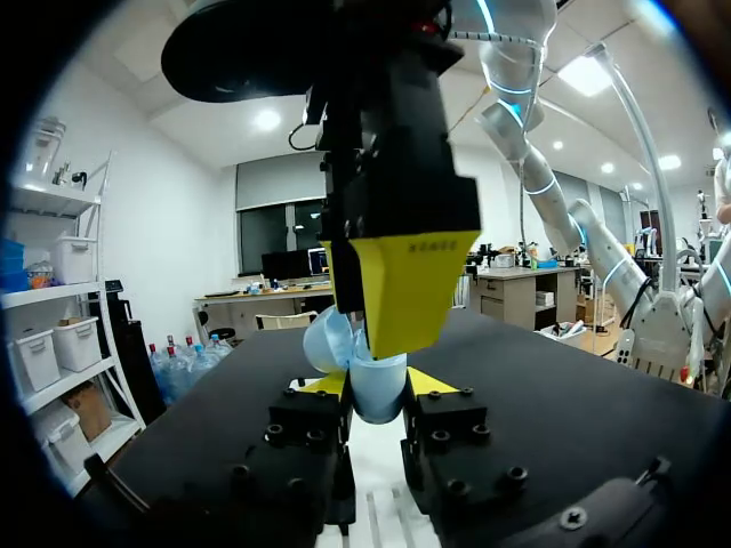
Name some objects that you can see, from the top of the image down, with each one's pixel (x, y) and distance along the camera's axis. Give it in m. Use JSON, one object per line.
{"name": "black computer monitor", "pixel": [290, 265], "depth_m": 2.640}
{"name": "wooden desk", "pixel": [295, 292], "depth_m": 2.201}
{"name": "wooden desk", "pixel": [506, 295], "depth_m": 1.660}
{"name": "wooden chair", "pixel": [264, 322], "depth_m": 1.422}
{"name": "white storage bin", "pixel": [573, 340], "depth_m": 1.312}
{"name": "plastic water bottle", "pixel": [201, 364], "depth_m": 1.236}

